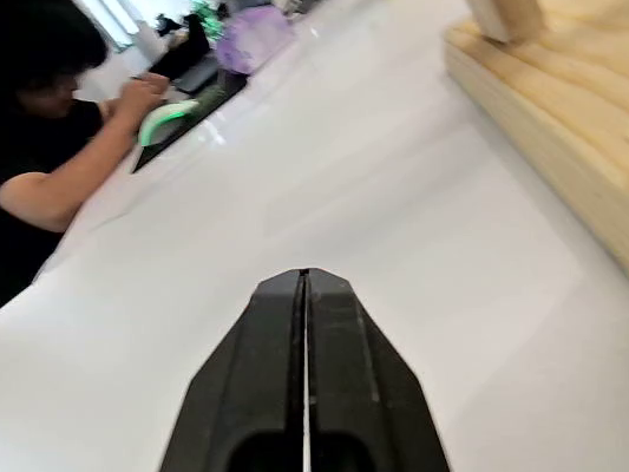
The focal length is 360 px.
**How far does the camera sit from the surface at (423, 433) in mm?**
~53 millimetres.

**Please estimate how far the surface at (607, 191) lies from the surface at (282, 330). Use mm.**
~105 millimetres.

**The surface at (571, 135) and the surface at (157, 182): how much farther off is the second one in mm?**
~348 millimetres.

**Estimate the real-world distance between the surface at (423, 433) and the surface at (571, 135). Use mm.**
~118 millimetres.

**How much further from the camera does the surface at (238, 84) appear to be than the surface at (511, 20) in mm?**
~408 millimetres.

